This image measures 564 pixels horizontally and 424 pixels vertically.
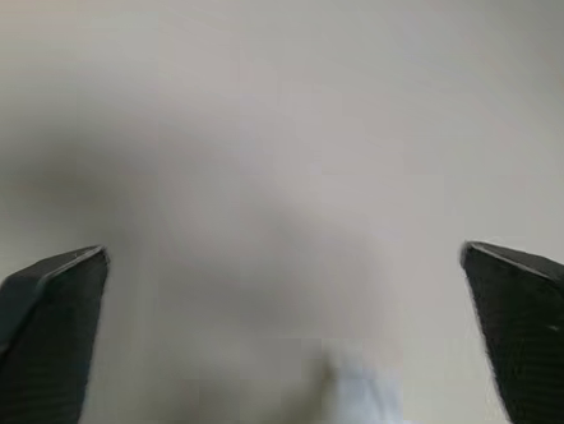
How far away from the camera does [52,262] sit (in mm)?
81

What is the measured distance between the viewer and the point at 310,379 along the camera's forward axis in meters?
0.133

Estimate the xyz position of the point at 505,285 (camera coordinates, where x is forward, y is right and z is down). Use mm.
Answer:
(87, 37, 12)

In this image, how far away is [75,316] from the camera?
0.078 m

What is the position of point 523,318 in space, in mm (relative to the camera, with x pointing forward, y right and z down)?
(81, 38, 17)

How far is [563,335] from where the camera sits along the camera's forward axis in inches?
2.82

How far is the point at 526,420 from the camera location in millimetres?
82

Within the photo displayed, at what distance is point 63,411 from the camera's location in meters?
0.071

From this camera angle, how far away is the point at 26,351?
0.197 feet

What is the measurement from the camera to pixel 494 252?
93 mm

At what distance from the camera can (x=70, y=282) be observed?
0.076m

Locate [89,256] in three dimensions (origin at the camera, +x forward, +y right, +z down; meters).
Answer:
(0.087, -0.034, 0.008)
